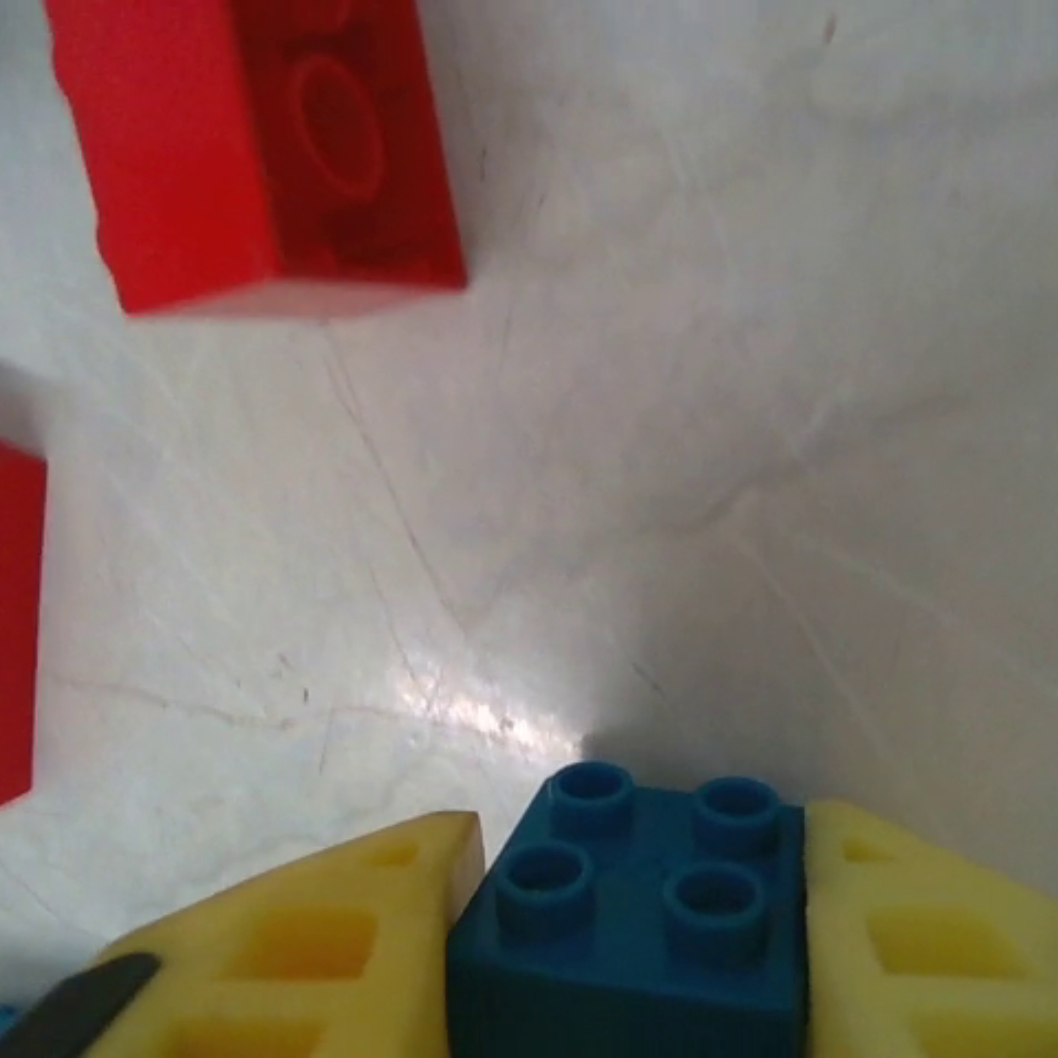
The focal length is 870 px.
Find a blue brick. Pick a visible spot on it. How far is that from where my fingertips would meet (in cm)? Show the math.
Where the fingertips would meet: pixel (622, 858), depth ≈ 9.3 cm
Blue brick: pixel (631, 926), depth ≈ 7.5 cm
Forward = object depth - fingertip depth = 7.5 - 9.3 = -1.8 cm
Right of the fingertips ≈ 0.0 cm
Down from the fingertips ≈ -0.1 cm
Total distance = sqrt(forward^2 + right^2 + down^2) = sqrt((-1.8)^2 + 0.0^2 + (-0.1)^2) = 1.8 cm
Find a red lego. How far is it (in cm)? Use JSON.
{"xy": [263, 148], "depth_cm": 7.1}
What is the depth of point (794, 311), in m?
0.088
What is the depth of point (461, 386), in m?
0.104
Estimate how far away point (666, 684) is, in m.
0.103
